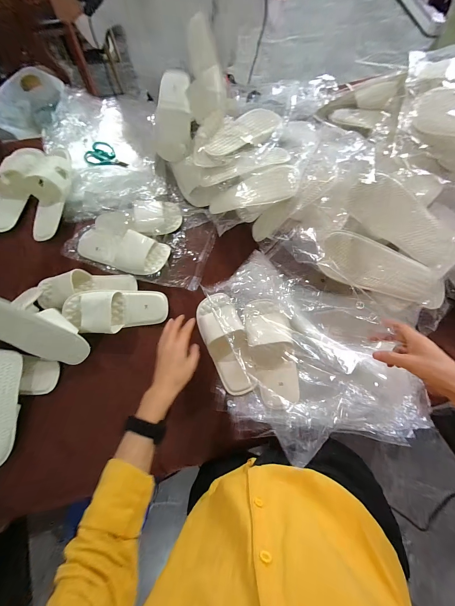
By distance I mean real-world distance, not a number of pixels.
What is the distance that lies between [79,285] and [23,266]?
20.3 centimetres

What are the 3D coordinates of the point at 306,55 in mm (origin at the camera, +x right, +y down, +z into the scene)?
(595, -1873, 1849)

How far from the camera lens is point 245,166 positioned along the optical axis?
1.997ft

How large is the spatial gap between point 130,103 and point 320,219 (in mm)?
716

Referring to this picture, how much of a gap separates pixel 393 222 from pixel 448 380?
12.60 inches

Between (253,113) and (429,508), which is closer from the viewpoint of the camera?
(253,113)

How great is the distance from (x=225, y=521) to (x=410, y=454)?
53.38 inches

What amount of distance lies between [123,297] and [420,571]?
161.1 centimetres

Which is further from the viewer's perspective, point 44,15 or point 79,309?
point 44,15

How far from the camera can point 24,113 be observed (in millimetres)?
984

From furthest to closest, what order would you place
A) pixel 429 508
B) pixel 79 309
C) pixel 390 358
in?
pixel 429 508 → pixel 79 309 → pixel 390 358

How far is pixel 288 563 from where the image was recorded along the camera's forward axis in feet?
0.753

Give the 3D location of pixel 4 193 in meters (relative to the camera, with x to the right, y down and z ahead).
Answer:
(-0.600, -0.296, 0.658)

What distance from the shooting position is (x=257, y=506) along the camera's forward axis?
0.294m

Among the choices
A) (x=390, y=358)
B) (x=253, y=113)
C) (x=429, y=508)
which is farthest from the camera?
(x=429, y=508)

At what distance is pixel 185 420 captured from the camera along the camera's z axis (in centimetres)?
52.7

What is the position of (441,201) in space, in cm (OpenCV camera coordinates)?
(43.5, -20.6, 49.8)

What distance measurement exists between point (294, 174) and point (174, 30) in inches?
26.23

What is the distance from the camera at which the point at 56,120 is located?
2.508ft

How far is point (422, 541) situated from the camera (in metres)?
1.043

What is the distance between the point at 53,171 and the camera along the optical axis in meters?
0.639

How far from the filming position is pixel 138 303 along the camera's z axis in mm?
576

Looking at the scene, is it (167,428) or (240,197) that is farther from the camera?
(240,197)
